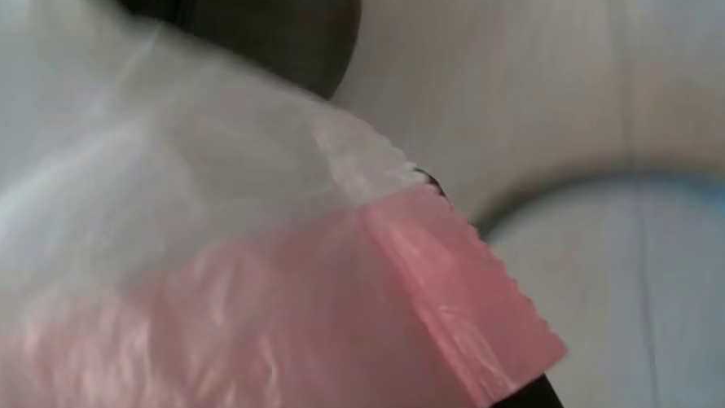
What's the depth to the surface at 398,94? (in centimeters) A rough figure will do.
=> 32 centimeters
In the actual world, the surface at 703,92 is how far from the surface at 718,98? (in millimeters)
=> 8 millimeters
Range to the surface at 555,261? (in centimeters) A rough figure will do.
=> 33 centimeters
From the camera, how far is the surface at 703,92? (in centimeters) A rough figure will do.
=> 29 centimeters
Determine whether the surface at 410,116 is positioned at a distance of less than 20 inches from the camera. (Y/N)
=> Y
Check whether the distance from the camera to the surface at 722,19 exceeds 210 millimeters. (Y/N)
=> Y
